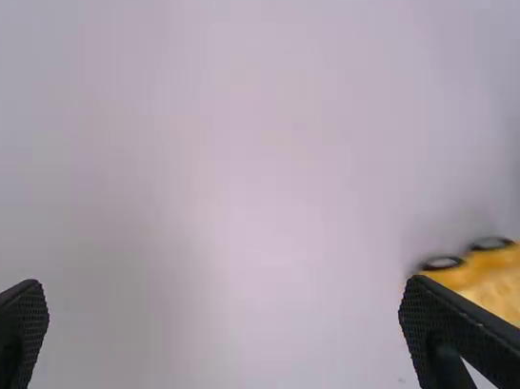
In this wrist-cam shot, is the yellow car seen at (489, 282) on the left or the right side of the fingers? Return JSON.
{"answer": "right"}

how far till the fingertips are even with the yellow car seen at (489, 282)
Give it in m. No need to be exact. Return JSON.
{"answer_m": 0.12}

